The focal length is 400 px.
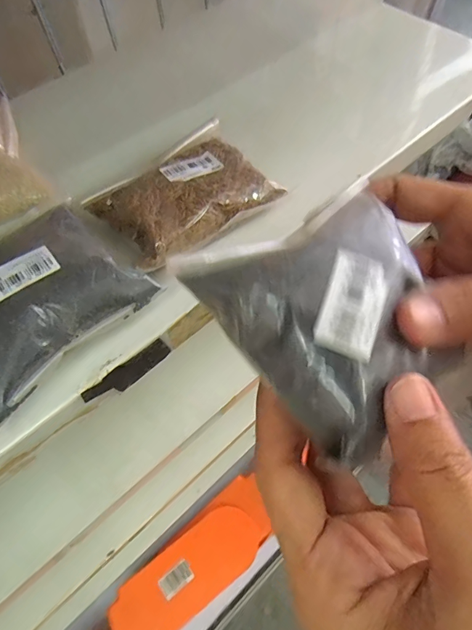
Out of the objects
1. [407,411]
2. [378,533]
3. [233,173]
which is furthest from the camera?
[233,173]

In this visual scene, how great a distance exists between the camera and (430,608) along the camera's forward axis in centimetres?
10.2

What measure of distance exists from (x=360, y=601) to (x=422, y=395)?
0.195 feet

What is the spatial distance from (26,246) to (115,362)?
6.7cm

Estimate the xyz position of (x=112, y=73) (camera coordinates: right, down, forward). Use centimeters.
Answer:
(-10.3, -20.1, 33.1)

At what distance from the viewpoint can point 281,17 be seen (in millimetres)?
359

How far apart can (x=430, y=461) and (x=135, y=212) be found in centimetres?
16.7

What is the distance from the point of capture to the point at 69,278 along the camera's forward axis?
0.564 feet

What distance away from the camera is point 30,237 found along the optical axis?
18.7cm

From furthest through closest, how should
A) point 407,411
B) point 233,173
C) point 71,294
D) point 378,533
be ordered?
point 233,173
point 71,294
point 378,533
point 407,411

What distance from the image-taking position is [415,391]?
0.115 m

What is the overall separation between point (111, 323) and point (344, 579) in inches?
5.13

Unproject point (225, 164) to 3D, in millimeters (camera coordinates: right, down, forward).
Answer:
(-6, -86, 226)

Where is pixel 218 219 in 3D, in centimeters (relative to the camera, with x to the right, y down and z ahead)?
(-0.9, -5.1, 21.0)

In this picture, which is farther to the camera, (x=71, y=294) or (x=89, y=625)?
(x=89, y=625)

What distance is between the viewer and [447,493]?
0.103 m

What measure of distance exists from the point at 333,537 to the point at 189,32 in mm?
408

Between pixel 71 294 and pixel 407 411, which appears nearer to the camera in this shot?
pixel 407 411

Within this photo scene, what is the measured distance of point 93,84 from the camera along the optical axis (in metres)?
0.323

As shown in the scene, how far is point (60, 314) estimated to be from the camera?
168mm

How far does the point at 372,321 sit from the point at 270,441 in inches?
2.07

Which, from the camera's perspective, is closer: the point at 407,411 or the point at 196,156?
the point at 407,411

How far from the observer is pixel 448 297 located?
129mm
